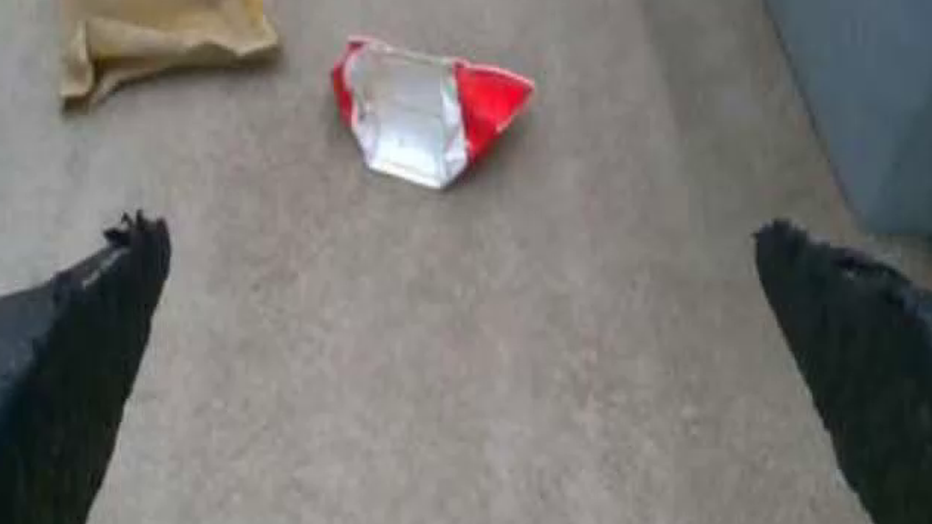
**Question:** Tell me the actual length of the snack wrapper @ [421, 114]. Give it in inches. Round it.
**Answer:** approx. 5 inches

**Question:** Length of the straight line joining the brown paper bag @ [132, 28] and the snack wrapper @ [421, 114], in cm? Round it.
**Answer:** approx. 25 centimetres

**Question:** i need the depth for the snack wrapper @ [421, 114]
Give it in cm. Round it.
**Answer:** approx. 53 centimetres

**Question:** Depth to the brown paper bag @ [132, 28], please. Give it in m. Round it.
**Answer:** approx. 0.58 metres

